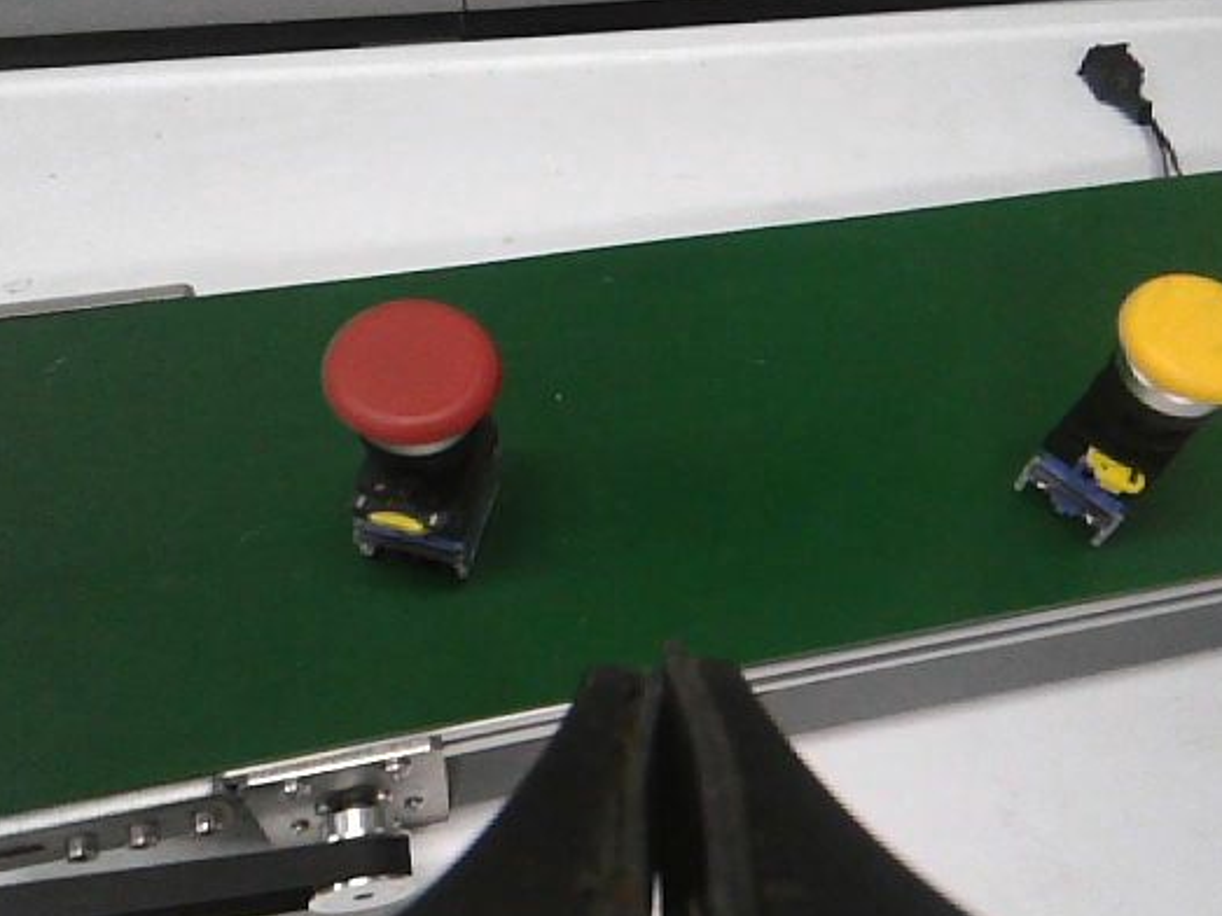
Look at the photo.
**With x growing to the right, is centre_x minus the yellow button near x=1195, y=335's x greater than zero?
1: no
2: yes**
1: no

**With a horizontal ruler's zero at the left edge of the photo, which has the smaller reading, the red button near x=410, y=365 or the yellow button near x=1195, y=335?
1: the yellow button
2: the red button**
2: the red button

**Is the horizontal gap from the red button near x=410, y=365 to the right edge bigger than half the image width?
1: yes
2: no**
1: yes

